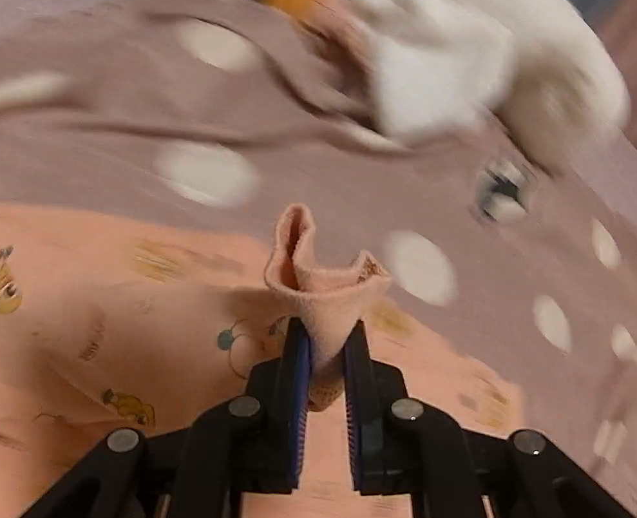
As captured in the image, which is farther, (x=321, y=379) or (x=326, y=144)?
(x=326, y=144)

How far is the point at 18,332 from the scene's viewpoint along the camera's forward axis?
0.17 meters

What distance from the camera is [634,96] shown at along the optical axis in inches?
33.28

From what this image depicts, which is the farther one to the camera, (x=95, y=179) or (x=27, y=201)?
(x=95, y=179)

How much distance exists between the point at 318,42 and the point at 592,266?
42.6 cm

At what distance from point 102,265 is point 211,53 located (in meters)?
0.20

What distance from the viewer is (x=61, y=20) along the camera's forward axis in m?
0.28

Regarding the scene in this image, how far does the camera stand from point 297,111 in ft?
1.13

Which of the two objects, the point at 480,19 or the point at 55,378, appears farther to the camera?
the point at 480,19

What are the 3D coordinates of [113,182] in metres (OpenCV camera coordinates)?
(-0.143, -0.051, 0.244)

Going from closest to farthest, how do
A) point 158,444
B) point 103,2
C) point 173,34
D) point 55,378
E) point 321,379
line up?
point 158,444
point 321,379
point 55,378
point 173,34
point 103,2

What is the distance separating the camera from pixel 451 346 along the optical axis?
0.31 meters

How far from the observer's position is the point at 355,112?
0.36 meters

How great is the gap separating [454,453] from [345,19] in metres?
0.39

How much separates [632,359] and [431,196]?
1.291 feet

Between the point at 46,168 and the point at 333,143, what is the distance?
0.24m

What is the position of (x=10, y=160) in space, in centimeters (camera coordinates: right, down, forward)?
(-21.2, -6.2, 20.3)

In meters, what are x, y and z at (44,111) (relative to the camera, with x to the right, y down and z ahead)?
(-0.198, -0.101, 0.218)

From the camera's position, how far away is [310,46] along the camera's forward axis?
349mm

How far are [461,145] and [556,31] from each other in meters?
0.17

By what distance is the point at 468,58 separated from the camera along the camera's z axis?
324mm

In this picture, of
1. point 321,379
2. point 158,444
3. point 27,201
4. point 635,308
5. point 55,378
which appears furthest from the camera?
point 635,308

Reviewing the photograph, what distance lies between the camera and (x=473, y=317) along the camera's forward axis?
0.34m
